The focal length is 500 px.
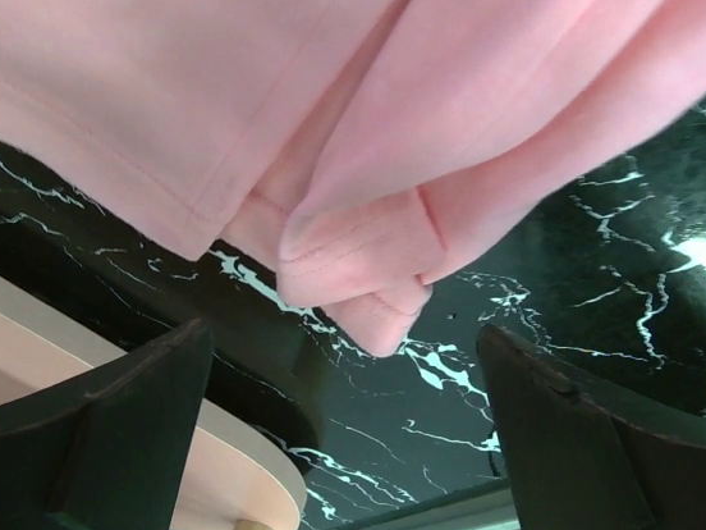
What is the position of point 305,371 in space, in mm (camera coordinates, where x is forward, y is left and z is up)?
(242, 23, -52)

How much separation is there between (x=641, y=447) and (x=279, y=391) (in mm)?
210

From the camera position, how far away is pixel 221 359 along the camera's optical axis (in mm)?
251

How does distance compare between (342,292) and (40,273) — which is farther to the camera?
(40,273)

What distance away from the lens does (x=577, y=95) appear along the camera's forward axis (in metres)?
0.123

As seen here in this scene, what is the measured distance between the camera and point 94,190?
18.4 cm

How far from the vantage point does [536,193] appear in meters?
0.142

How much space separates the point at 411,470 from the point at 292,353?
4.31 inches

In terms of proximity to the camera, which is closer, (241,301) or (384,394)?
(241,301)

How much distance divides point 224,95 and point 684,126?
129 mm

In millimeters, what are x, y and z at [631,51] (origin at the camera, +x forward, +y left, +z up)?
(117, -66, 50)

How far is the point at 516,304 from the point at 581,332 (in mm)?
27

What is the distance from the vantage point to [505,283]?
0.178m

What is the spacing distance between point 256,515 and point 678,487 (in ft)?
0.948

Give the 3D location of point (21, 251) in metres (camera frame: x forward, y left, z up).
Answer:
(0.228, 0.154, 0.006)

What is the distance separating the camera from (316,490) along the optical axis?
331 millimetres

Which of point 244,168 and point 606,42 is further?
point 244,168

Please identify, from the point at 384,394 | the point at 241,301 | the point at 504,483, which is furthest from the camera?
the point at 504,483

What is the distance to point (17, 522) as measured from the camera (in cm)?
6.4

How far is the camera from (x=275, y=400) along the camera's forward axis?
26.5 centimetres

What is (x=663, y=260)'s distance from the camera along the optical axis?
0.157 meters

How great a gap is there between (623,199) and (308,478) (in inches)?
10.14

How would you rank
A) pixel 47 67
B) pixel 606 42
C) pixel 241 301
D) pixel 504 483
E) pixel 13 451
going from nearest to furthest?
pixel 13 451, pixel 606 42, pixel 47 67, pixel 241 301, pixel 504 483
